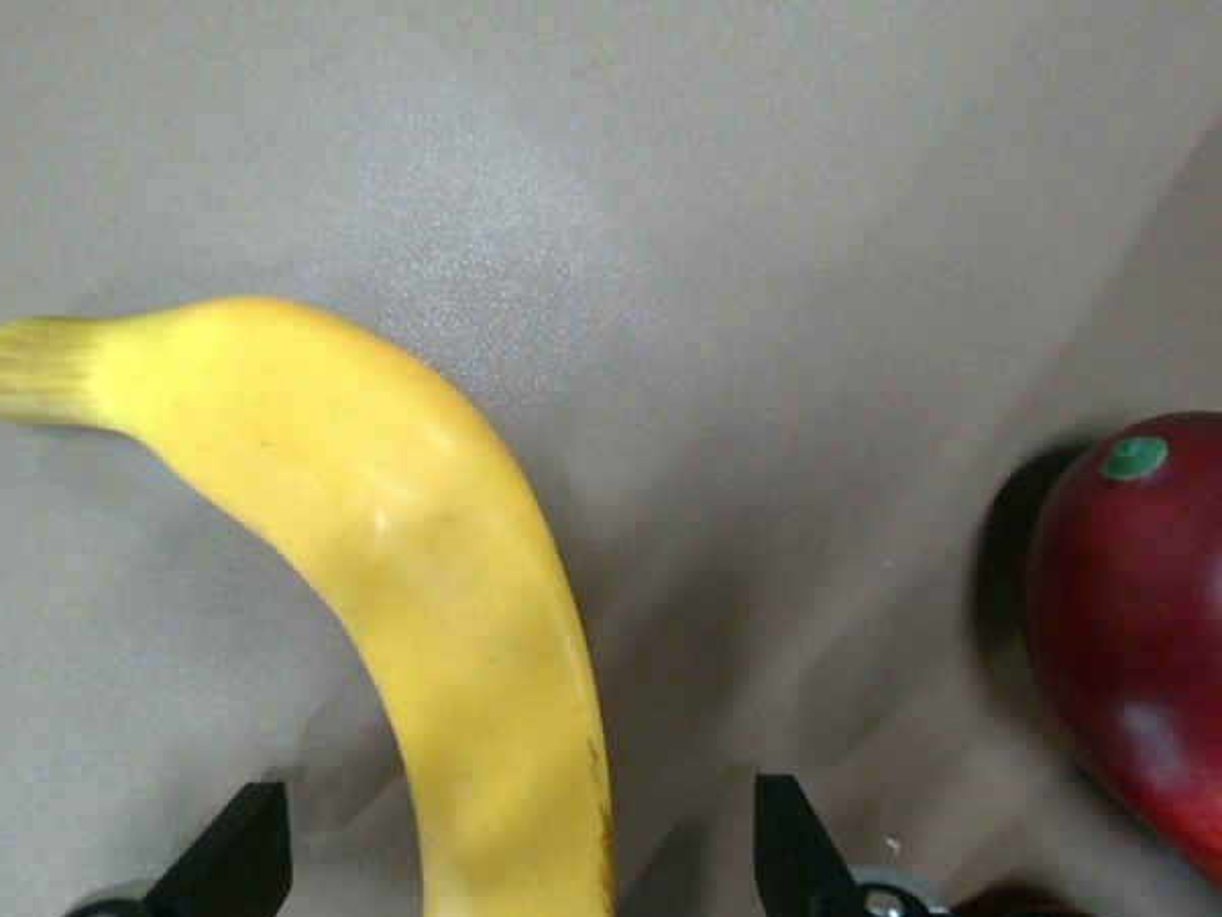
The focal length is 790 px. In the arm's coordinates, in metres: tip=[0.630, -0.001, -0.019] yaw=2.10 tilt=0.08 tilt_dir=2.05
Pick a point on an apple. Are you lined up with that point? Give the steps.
Apple: at (1125, 555)
Where the gripper would land: (527, 796)
Gap right in the picture ≈ 0.094 m
Gap up in the picture ≈ 0.055 m
Picture right, in the arm's axes = (cos(yaw), sin(yaw)) = (cos(2.10), sin(2.10)) = (-0.505, 0.863)
Picture up, in the arm's axes = (-sin(yaw), cos(yaw)) = (-0.863, -0.505)
Move = gap right * picture right + gap up * picture up = 0.094 * (-0.505, 0.863) + 0.055 * (-0.863, -0.505) = (-0.095, 0.053) m
Goal = tip + move = (0.630, -0.001) + (-0.095, 0.053) = (0.535, 0.052) m
Distance to move = sqrt((-0.095)^2 + 0.053^2) = 0.109 m
Lined up (within 0.02 m)? 0.109 >= 0.02, so no
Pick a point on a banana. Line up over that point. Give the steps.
Banana: at (306, 422)
Where the gripper would land: (527, 796)
Gap right in the picture ≈ -0.031 m
Gap up in the picture ≈ 0.078 m
Picture right, in the arm's axes = (cos(yaw), sin(yaw)) = (cos(2.10), sin(2.10)) = (-0.505, 0.863)
Picture up, in the arm's axes = (-sin(yaw), cos(yaw)) = (-0.863, -0.505)
Move = gap right * picture right + gap up * picture up = -0.031 * (-0.505, 0.863) + 0.078 * (-0.863, -0.505) = (-0.052, -0.066) m
Goal = tip + move = (0.630, -0.001) + (-0.052, -0.066) = (0.578, -0.067) m
Distance to move = sqrt((-0.052)^2 + (-0.066)^2) = 0.084 m
Lined up before the move (within 0.02 m)? 0.084 >= 0.02, so no
